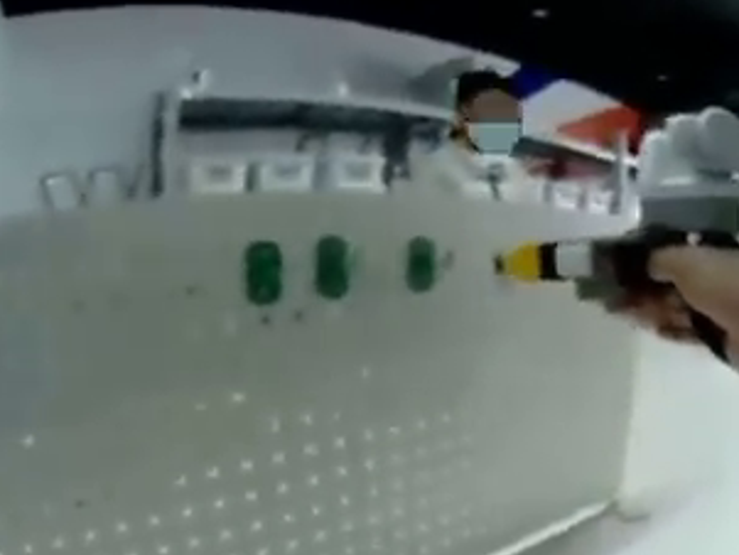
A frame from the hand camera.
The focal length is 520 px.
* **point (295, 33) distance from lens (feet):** 10
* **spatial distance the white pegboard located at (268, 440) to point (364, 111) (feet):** 8
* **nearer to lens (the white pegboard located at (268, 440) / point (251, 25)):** white pegboard located at (268, 440)
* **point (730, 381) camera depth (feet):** 4
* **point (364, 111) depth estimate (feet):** 9
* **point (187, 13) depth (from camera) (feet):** 8
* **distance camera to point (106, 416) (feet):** 1
